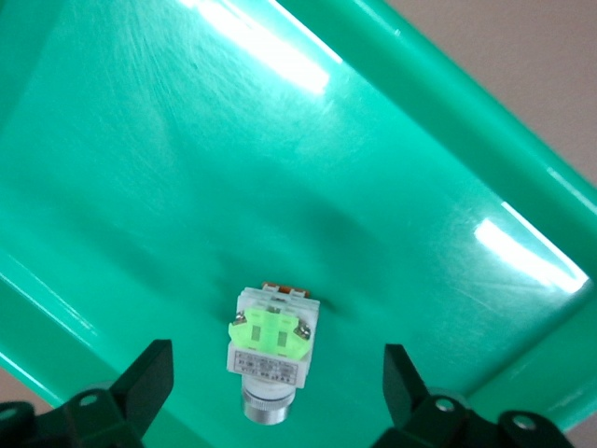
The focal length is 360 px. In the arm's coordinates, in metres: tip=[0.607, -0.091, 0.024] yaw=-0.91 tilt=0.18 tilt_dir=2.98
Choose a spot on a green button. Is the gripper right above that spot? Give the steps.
Green button: pixel (269, 347)
Spot straight below the gripper: (278, 364)
Offset right in the picture ≈ -0.004 m
Offset up in the picture ≈ 0.009 m
Picture right, in the arm's axes = (cos(yaw), sin(yaw)) = (cos(-0.91), sin(-0.91)) = (0.614, -0.790)
Picture up, in the arm's axes = (-sin(yaw), cos(yaw)) = (0.790, 0.614)
Move = offset right × picture right + offset up × picture up = -0.004 × (0.614, -0.790) + 0.009 × (0.790, 0.614) = (0.005, 0.009) m
Target = tip + move = (0.607, -0.091) + (0.005, 0.009) = (0.612, -0.082) m
Distance to move = √(0.005² + 0.009²) = 0.010 m
Lined up (within 0.02 m)? 0.010 < 0.02, so yes
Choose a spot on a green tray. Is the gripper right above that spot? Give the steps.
Green tray: pixel (437, 150)
Spot straight below the gripper: (278, 364)
Offset right in the picture ≈ 0.069 m
Offset up in the picture ≈ 0.094 m
Picture right, in the arm's axes = (cos(yaw), sin(yaw)) = (cos(-0.91), sin(-0.91)) = (0.614, -0.790)
Picture up, in the arm's axes = (-sin(yaw), cos(yaw)) = (0.790, 0.614)
Move = offset right × picture right + offset up × picture up = 0.069 × (0.614, -0.790) + 0.094 × (0.790, 0.614) = (0.117, 0.003) m
Target = tip + move = (0.607, -0.091) + (0.117, 0.003) = (0.724, -0.088) m
Distance to move = √(0.117² + 0.003²) = 0.117 m
Lined up (within 0.02 m)? 0.117 ≥ 0.02, so no
